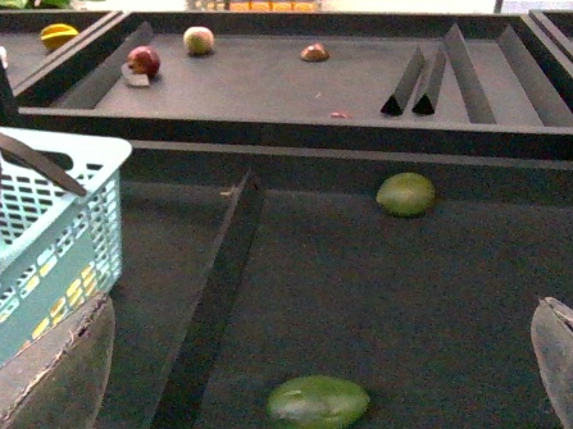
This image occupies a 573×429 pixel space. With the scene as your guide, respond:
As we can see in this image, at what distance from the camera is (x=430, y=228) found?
30.84 inches

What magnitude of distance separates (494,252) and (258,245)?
0.341m

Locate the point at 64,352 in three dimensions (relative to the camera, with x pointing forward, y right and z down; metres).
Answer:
(0.079, -0.035, 0.022)

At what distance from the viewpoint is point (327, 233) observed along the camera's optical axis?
78.0cm

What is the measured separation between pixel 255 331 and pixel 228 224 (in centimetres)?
15.4

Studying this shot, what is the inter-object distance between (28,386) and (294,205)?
771 mm

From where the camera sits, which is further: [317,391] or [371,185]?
[371,185]

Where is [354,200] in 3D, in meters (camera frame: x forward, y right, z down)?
(0.849, 0.112, -0.024)

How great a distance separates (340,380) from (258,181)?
405mm

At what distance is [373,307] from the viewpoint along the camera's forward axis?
2.148 feet

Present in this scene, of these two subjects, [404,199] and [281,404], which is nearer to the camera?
[281,404]

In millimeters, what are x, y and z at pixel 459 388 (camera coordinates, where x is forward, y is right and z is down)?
(551, 185, 186)

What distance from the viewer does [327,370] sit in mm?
576

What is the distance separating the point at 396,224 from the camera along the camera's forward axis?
0.791 m

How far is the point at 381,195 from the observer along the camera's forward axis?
81.3 cm

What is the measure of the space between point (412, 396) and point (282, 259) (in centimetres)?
26.9

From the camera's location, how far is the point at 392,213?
81.0 cm

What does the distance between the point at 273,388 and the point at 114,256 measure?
0.879 feet

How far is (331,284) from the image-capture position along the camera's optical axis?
0.692 meters

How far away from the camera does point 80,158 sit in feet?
1.960
